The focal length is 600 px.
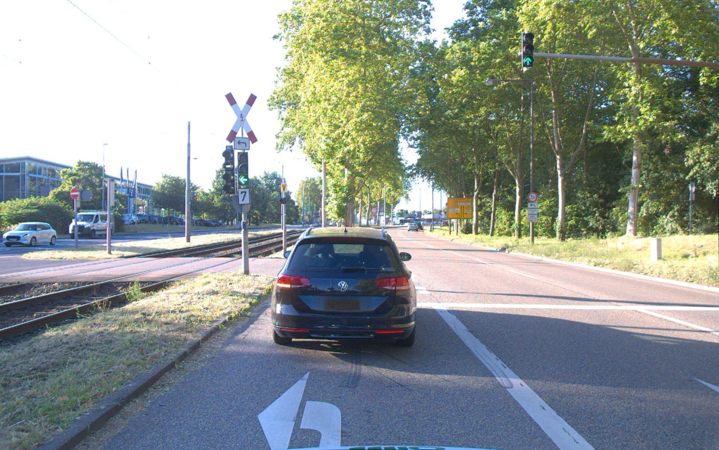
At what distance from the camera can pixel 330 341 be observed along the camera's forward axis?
665 centimetres

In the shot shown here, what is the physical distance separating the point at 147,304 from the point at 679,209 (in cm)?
4028

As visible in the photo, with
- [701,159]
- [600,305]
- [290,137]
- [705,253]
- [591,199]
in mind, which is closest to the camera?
[600,305]

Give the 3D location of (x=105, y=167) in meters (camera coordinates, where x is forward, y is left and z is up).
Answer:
(73.51, 31.67, 6.27)

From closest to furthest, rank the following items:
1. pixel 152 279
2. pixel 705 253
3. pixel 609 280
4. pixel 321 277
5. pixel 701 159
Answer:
pixel 321 277
pixel 152 279
pixel 609 280
pixel 705 253
pixel 701 159

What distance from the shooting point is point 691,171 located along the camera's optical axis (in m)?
28.7

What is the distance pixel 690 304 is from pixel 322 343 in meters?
8.89

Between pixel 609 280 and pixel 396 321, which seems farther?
pixel 609 280

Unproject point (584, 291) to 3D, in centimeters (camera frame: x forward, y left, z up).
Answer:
(1452, -525, -160)

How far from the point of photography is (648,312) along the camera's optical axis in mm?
11036

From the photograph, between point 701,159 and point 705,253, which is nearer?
point 705,253

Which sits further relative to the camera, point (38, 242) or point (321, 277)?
point (38, 242)

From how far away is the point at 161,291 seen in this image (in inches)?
504

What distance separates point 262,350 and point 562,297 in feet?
26.9

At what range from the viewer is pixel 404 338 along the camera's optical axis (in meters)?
6.69

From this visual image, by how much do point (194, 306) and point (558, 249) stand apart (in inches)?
895

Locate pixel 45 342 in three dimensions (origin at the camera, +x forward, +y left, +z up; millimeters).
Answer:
(7226, 3828, -1380)

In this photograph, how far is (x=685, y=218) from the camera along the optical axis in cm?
4029

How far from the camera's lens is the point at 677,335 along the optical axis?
8.67 metres

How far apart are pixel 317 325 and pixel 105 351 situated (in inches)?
91.6

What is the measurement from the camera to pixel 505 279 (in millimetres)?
17224

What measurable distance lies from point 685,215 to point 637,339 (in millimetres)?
36576

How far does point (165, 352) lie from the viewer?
6564mm
